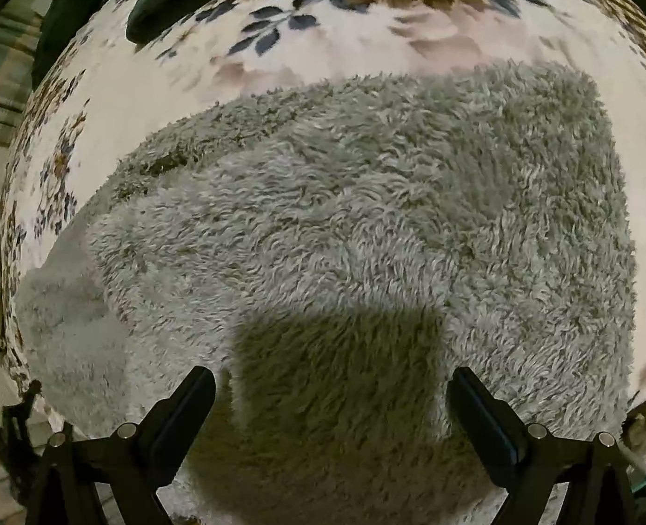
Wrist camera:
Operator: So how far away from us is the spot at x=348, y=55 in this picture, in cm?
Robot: Close to 17.3 cm.
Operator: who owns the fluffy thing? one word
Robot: Unknown
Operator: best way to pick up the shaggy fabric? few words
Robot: Pinch a fold and lift slowly
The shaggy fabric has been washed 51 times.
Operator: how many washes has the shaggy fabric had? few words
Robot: 51 washes
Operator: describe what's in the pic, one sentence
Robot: A grey fluffy fabric item lies on a pale floral-patterned cloth, with two black gripper fingers reaching in from the bottom.
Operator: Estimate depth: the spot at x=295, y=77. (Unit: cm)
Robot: 18.3 cm, roughly.
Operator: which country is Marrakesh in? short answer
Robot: Morocco
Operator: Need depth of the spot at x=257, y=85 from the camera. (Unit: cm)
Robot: Roughly 19.2 cm.
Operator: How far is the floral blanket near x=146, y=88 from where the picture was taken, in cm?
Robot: It's 24.1 cm away.
